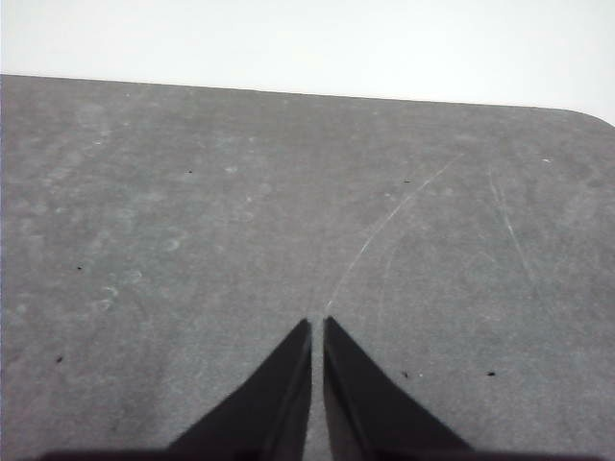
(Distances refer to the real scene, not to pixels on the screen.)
Any idea how far the spot at <170, 57> is from the spot at <577, 426>? No need to be exact.
=> about 26 inches
Tell me which of the spot at <153, 395> and the spot at <19, 123> is more distant from the lens.
=> the spot at <19, 123>
How far does the spot at <577, 426> lie from the point of view of this shot? No need to be exact.
=> about 9 inches
which is deeper the spot at <442, 225> or the spot at <170, 57>
=> the spot at <170, 57>
Which is closer to where the photo was taken from, the spot at <568, 154> or the spot at <528, 411>?
=> the spot at <528, 411>
need distance the spot at <153, 395> to the spot at <568, 154>
No need to be exact.
=> about 22 inches
